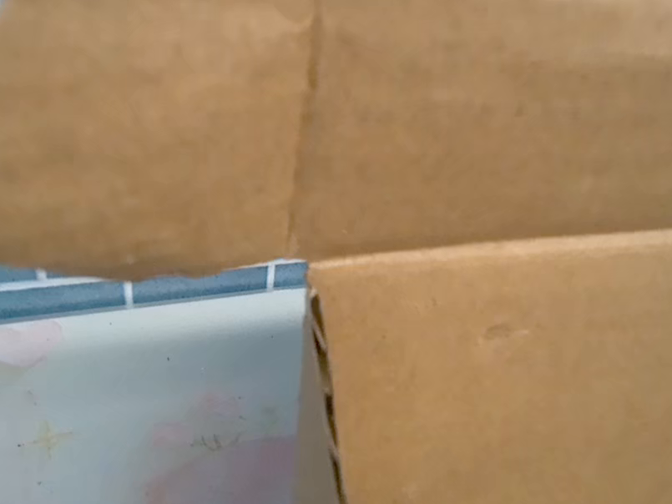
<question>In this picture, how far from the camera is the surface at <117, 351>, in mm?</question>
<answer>Around 392 millimeters</answer>
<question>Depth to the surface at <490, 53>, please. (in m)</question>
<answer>Around 0.072 meters</answer>
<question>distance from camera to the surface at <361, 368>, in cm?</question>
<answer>Around 9.2 centimeters</answer>
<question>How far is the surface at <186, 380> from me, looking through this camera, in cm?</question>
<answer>Around 37.8 centimeters</answer>
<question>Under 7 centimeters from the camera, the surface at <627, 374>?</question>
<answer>No</answer>
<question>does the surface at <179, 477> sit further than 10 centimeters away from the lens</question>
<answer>Yes</answer>
